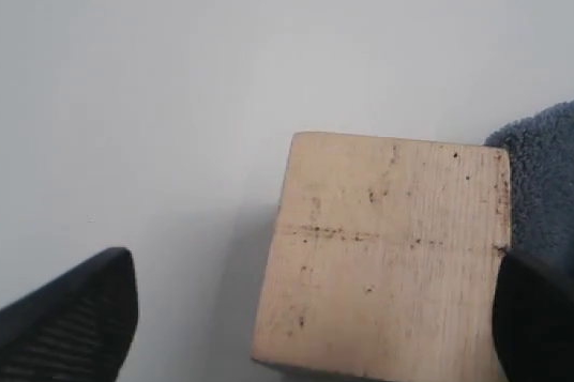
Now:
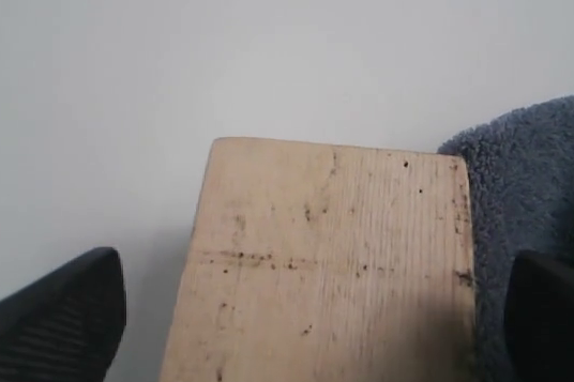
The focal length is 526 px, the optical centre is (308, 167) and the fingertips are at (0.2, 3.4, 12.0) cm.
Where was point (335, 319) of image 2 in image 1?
[393, 281]
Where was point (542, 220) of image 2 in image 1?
out of view
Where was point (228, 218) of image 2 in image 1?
[307, 199]
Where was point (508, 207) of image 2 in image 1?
[546, 191]
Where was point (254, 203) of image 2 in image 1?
[327, 187]
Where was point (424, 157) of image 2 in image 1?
[471, 149]
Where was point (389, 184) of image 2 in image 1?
[440, 172]
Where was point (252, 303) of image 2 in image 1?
[326, 266]
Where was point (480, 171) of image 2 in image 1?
[522, 160]
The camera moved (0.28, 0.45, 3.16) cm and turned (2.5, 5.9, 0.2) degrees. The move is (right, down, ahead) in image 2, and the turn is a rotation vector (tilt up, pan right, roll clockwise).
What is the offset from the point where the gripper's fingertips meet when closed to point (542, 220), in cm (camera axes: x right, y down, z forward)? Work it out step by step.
Same point in image 1: out of view, so can't triangulate
Depth ≈ 16.9 cm
Right of the camera = (x − centre x) × depth / focal length = (542 − 308) × 16.9 / 526 = 7.5 cm
Down from the camera = (y − centre y) × depth / focal length = (220 − 167) × 16.9 / 526 = 1.7 cm
From the fingertips = (right, down, depth) − fingertips = (7.5, 1.7, 16.9) − (0.2, 3.4, 12.0) = (7.3, -1.7, 4.9) cm
Is that point where the fingertips would close? no
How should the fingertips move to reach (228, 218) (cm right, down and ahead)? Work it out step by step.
Same point in image 1: (307, 199)
Lens distortion: small
With the camera's turn undone = (307, 199) rotated by (-2.5, -5.9, -0.2) degrees = (253, 222)
Parallax in x = 253 − 228 = 25 px
Pixels from centre = 253 − 308 = -55 px
Depth = (focal length × move right − pixels from centre × move ahead) / parallax = (526 × 0.28 − (-55) × 3.16) / 25 = (147.28 − (-173.8)) / 25 = 321.08 / 25 = 12.8 cm
Right of the camera = (x − centre x) × depth / focal length = (228 − 308) × 12.8 / 526 = -1.9 cm
Down from the camera = (y − centre y) × depth / focal length = (218 − 167) × 12.8 / 526 = 1.2 cm
From the fingertips = (right, down, depth) − fingertips = (-1.9, 1.2, 12.8) − (0.2, 3.4, 12.0) = (-2.1, -2.2, 0.8) cm
Is that point where the fingertips would close? no
